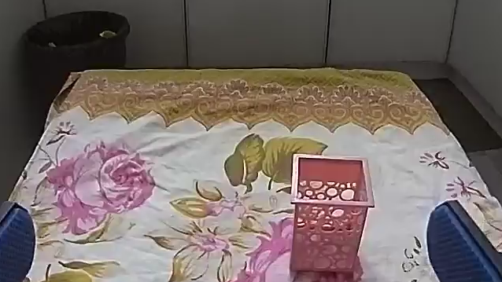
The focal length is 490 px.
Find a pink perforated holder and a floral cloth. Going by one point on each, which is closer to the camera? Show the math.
Pink perforated holder: pixel (319, 239), depth: about 45.3 cm
Floral cloth: pixel (161, 228), depth: about 53.3 cm
Compare the depths: 45.3 < 53.3
Closer: pink perforated holder
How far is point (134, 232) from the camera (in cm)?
52.4
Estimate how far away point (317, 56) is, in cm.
141.9
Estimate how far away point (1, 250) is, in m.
0.093
